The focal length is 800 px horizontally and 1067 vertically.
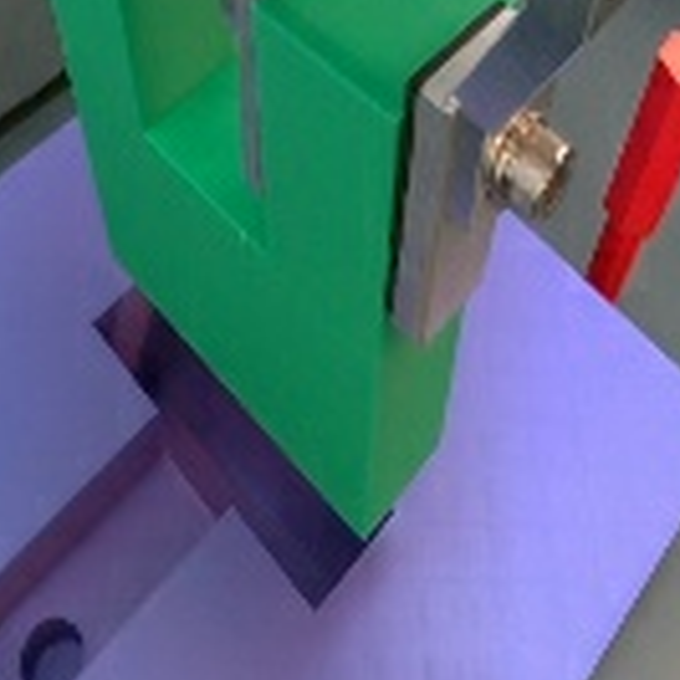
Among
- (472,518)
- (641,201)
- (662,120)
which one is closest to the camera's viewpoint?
(472,518)

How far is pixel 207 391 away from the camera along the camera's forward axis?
297 millimetres

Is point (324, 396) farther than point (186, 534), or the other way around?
point (186, 534)

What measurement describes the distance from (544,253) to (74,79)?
0.552 ft

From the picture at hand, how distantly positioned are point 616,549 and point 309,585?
0.096 m

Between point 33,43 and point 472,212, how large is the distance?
0.311m

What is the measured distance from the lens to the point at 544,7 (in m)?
0.108

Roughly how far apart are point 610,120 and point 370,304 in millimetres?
298

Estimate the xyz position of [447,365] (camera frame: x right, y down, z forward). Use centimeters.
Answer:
(2.3, 0.4, 17.6)

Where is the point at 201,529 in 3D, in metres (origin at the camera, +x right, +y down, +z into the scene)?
(-0.044, 0.046, 0.254)

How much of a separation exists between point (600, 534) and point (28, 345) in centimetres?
18.4

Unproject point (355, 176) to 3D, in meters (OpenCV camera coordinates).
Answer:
(0.002, -0.019, 0.126)

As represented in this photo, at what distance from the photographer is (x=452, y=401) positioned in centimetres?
25.7

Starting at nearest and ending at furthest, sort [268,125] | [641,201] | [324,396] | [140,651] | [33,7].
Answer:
1. [268,125]
2. [324,396]
3. [140,651]
4. [641,201]
5. [33,7]

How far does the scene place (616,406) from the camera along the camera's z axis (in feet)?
0.852

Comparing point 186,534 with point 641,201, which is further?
point 641,201

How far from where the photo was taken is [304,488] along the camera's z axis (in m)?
0.281

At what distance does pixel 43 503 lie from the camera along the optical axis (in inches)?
9.12

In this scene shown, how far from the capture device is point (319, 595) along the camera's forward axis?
10.25 inches

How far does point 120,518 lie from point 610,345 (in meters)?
0.167

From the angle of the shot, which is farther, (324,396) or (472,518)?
(472,518)

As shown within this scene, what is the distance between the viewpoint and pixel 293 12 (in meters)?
0.125

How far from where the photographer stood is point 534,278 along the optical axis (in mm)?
281
